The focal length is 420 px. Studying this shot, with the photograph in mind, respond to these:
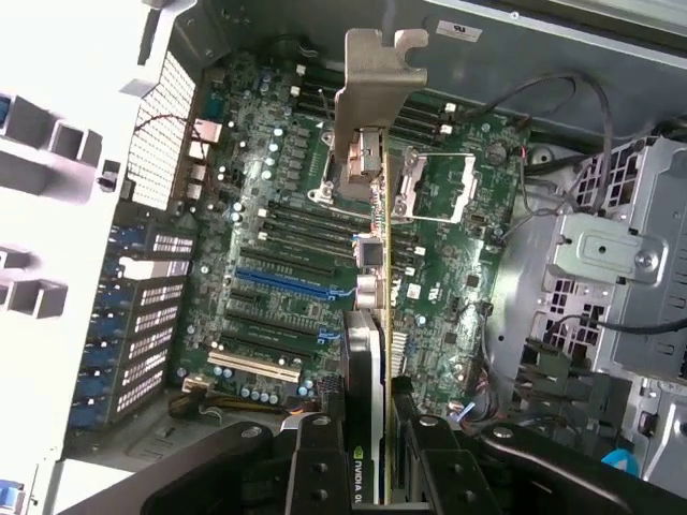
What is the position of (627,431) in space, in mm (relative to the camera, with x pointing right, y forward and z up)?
(224, 328, -133)

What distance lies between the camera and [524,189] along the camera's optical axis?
39.0cm

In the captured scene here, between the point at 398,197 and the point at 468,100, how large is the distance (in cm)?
11.3

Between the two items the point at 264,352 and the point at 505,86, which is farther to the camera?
the point at 264,352

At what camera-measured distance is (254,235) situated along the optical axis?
0.399 m

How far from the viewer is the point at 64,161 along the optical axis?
0.412 metres

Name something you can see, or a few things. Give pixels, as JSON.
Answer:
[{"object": "silver bracket", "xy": [376, 96]}]

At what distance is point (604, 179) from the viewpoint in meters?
0.327

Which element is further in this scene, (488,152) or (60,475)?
(488,152)

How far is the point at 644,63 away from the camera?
0.272 metres

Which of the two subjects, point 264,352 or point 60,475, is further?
point 264,352

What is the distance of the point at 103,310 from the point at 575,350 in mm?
368

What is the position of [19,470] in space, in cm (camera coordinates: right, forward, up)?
(-20.4, 26.5, -13.2)

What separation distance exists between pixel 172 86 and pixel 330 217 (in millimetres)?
170

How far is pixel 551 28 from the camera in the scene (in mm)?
258

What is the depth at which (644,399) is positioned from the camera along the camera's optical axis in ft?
1.073

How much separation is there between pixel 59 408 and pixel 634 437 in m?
0.408

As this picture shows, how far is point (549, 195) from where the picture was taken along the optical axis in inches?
16.69
